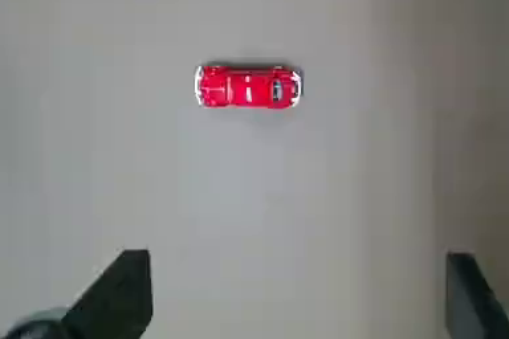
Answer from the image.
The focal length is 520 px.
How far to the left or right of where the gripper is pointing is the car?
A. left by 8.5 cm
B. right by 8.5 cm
A
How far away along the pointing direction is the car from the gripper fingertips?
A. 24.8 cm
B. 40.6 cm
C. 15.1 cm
B
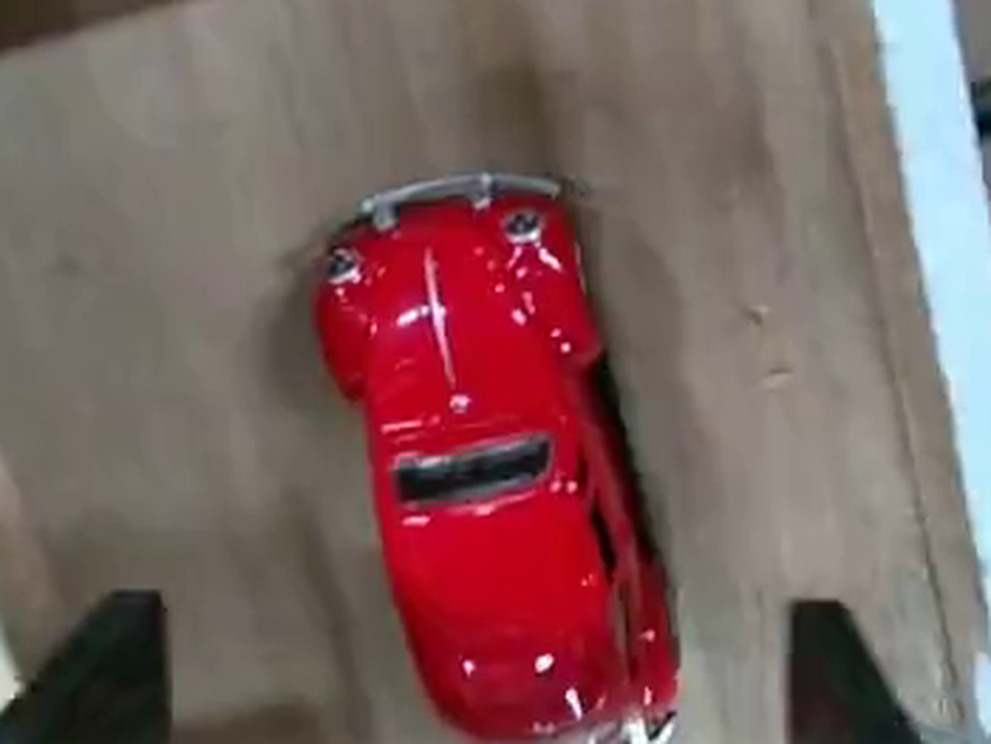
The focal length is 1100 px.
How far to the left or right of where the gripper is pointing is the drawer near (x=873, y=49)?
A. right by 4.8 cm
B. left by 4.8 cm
A
